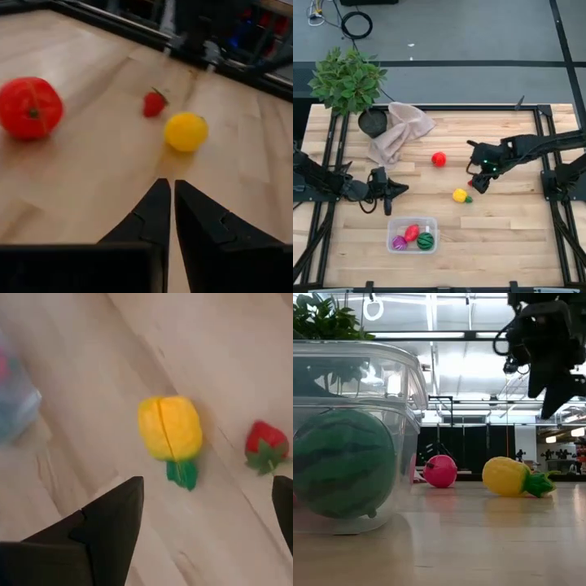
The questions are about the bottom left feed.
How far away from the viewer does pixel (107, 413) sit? 0.271 m
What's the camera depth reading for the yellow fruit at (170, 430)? 0.192 m
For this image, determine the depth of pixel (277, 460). 0.176 m
